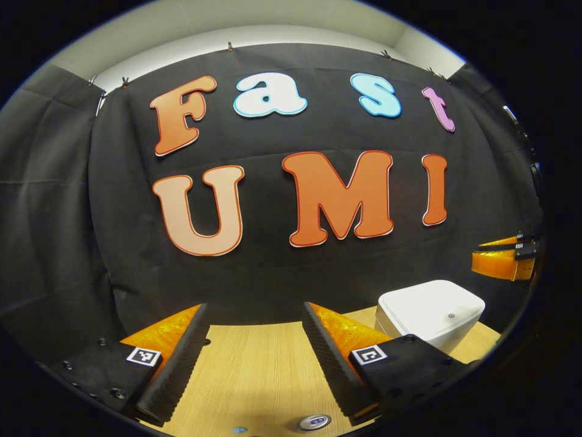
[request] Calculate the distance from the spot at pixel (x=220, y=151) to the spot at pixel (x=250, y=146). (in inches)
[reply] 3.6 in
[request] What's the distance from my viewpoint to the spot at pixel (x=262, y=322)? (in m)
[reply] 0.563 m
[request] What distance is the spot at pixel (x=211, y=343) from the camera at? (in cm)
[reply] 44.3 cm
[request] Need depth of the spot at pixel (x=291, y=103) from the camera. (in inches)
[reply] 19.6 in
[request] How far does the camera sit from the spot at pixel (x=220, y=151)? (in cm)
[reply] 49.5 cm
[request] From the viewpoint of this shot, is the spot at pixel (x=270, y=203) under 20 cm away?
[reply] no
